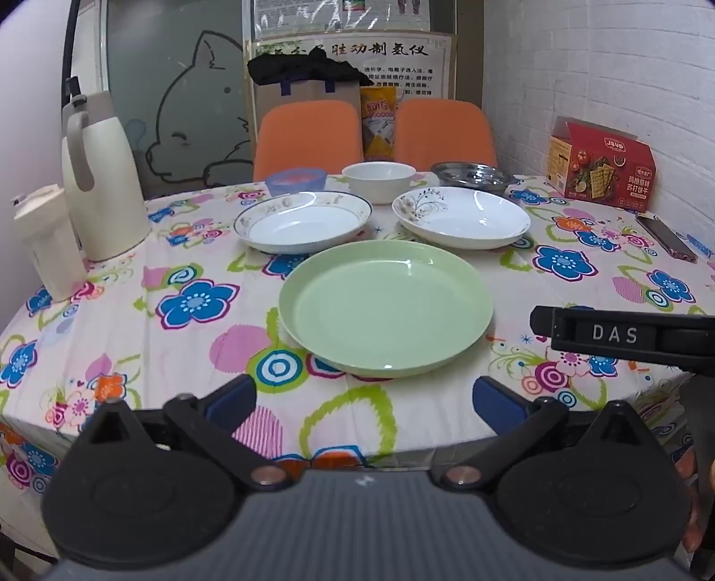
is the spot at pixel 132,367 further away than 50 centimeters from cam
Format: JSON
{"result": false}
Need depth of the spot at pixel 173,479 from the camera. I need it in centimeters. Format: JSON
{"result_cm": 4.9}
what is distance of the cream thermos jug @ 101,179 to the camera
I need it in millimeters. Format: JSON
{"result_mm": 328}
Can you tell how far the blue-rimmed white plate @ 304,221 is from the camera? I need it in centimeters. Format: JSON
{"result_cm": 43.5}
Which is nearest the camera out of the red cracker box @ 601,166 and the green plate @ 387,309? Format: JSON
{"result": "green plate"}
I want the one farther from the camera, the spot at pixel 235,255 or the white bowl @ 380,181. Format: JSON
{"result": "white bowl @ 380,181"}
